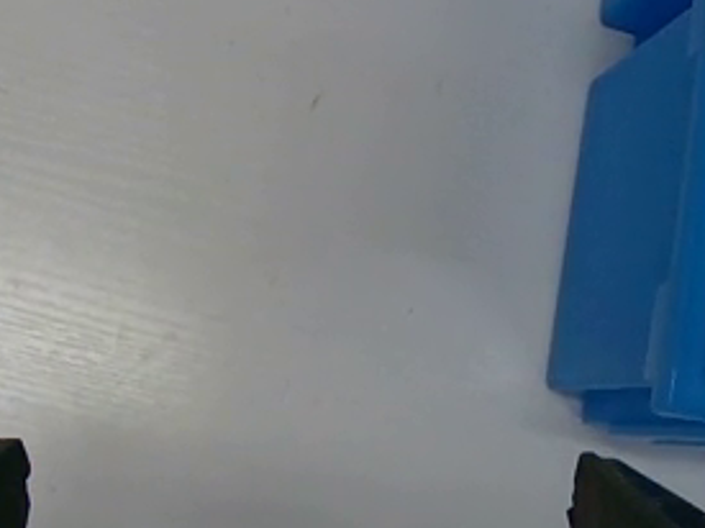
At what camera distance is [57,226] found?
14.12 inches

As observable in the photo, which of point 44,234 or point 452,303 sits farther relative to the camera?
point 452,303

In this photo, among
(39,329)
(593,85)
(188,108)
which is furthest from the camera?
(593,85)

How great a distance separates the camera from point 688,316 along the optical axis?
11.46 inches

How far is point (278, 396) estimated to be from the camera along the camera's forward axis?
1.211 feet

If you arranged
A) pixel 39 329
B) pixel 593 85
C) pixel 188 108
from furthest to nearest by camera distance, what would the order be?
pixel 593 85, pixel 188 108, pixel 39 329

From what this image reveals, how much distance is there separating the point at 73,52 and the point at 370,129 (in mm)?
113

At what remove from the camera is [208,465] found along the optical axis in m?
0.359

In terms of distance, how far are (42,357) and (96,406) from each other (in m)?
0.025

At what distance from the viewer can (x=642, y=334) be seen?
0.322 metres

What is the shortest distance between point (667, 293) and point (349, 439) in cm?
13.3

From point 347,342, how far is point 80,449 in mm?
105

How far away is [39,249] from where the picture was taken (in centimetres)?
35.6

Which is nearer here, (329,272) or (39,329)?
(39,329)

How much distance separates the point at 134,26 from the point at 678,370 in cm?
22.7

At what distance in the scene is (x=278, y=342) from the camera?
0.372 meters

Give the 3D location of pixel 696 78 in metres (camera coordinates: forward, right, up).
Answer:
(0.309, 0.103, 0.055)

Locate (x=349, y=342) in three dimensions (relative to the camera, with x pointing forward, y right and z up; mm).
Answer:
(379, -1, -30)

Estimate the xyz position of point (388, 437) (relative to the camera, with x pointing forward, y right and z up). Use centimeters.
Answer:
(37.7, 1.3, -6.6)

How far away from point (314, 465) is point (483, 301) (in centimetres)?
9.2

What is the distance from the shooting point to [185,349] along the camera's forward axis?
0.363 m

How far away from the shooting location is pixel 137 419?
35.5 centimetres

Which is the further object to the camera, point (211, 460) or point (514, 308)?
point (514, 308)
